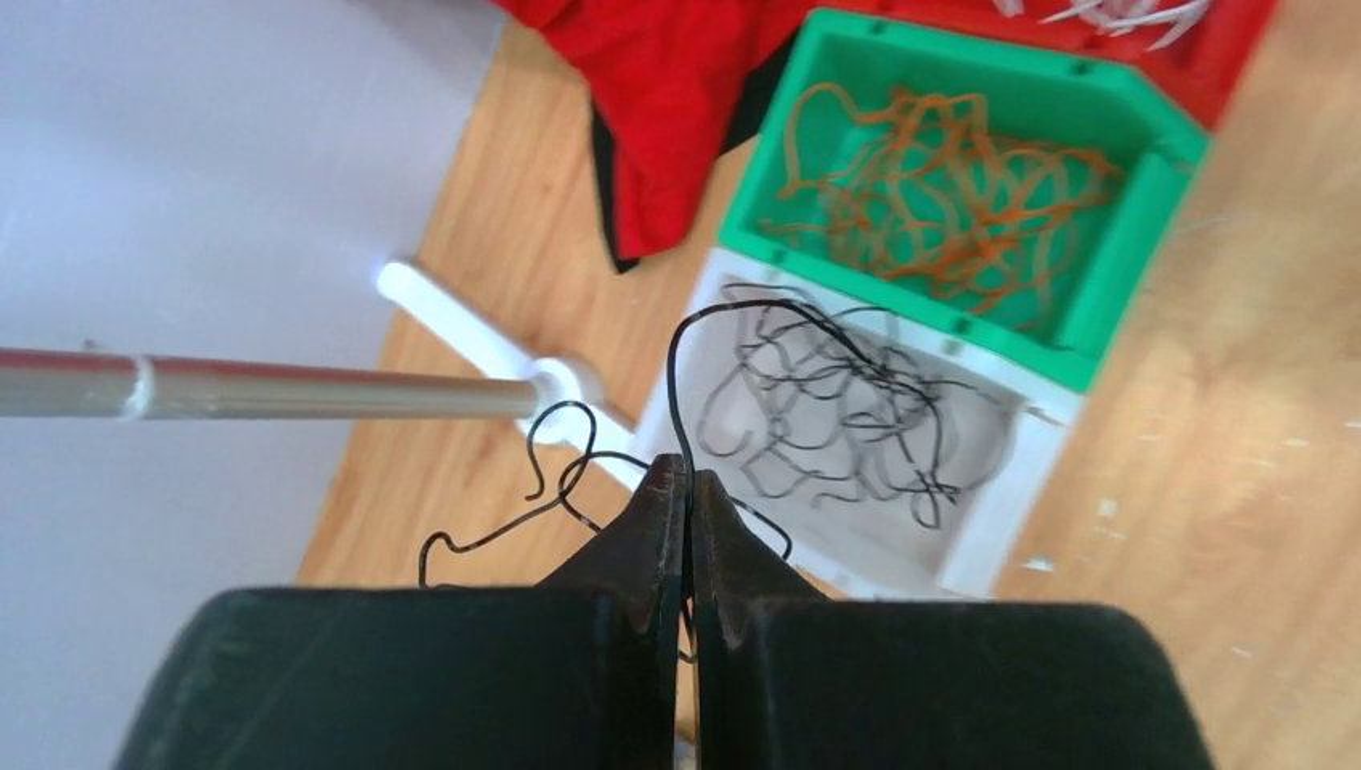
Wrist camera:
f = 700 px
Actual length of the green plastic bin seen at (1069,100), please. [cm]
18.3 centimeters

What depth would a depth sensor at the camera report for the green plastic bin seen at (1069,100) (cm)?
28.9 centimeters

Measure the width of the green plastic bin seen at (1069,100) from the image. [cm]
12.0 centimeters

